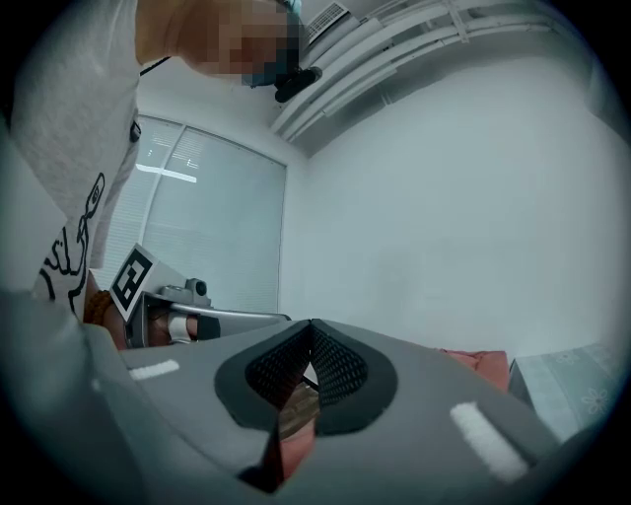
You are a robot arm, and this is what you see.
nearer item, the spot at pixel x=320, y=195 vs the spot at pixel x=210, y=197 ... The spot at pixel x=210, y=197
range the spot at pixel x=210, y=197 to the spot at pixel x=337, y=142 ... 1378 millimeters
z offset the spot at pixel x=320, y=199 from the spot at pixel x=437, y=176 ... 744 millimeters
the spot at pixel x=320, y=199–the spot at pixel x=320, y=195 distance ... 44 millimeters
